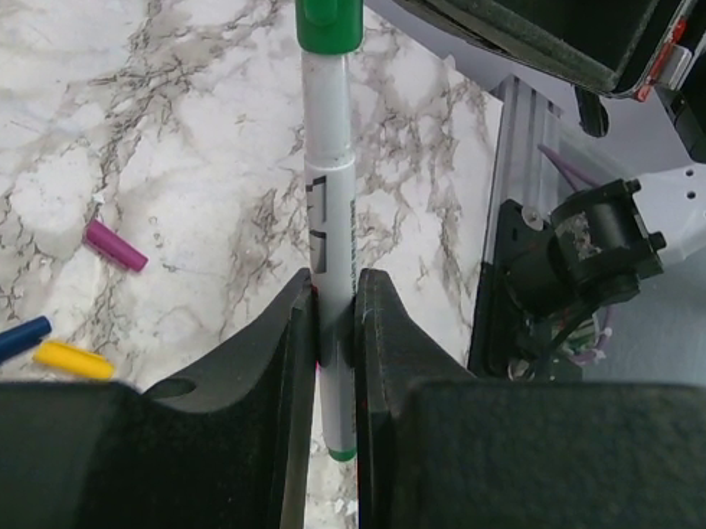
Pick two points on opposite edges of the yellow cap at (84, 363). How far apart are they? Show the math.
Actual size: about 4.1 cm
Endpoints: (39, 348), (112, 373)
Size in the image = sqrt((112 - 39)^2 + (373 - 348)^2) = 77 px
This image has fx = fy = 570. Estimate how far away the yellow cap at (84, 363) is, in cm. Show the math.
Depth = focal length * actual size / size in the image = 570 * 4.1 / 77 = 30.4 cm
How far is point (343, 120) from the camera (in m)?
0.102
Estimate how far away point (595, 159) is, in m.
0.744
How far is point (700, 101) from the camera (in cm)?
23.4
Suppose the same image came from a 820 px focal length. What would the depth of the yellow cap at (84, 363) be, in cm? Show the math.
Depth = focal length * actual size / size in the image = 820 * 4.1 / 77 = 43.7 cm
